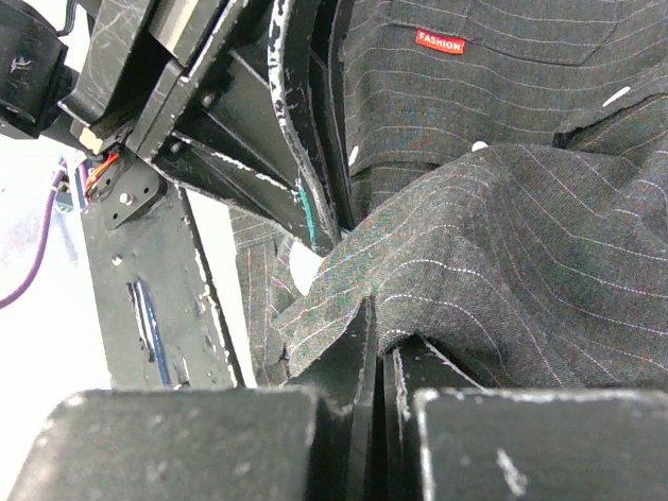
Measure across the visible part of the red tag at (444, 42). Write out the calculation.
True size: about 2.4 cm
Endpoints: (416, 37), (463, 47)
Size in pixels = sqrt((463 - 416)^2 + (47 - 37)^2) = 48 px
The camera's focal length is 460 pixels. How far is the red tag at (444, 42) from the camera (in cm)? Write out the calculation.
Distance from the camera = focal length * true size / size in pixels = 460 * 2.4 / 48 = 23.0 cm
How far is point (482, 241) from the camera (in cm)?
13.7
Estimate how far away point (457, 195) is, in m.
0.145
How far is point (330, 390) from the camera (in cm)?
7.6
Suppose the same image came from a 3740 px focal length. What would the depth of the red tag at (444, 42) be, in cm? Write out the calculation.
Distance from the camera = focal length * true size / size in pixels = 3740 * 2.4 / 48 = 187.0 cm
